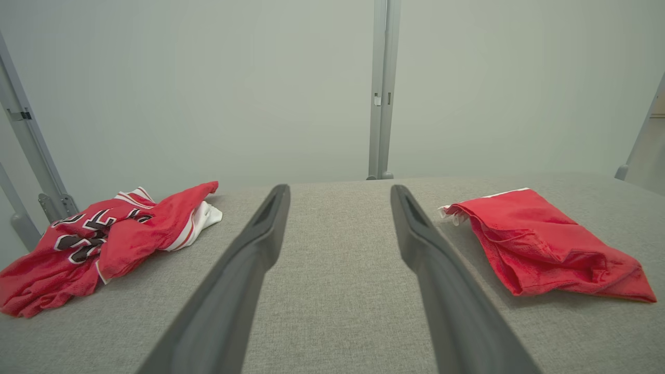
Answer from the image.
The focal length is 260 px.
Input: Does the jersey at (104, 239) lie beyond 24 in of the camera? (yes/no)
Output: no
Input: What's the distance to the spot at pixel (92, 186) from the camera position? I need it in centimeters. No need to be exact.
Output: 78 cm
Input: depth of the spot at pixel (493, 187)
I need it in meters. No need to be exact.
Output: 0.48 m
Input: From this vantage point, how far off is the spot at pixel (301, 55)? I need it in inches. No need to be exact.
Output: 27 in
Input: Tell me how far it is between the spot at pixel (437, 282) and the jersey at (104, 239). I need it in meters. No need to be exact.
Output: 0.38 m
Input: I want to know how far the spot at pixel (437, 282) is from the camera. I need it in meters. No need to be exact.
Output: 0.07 m
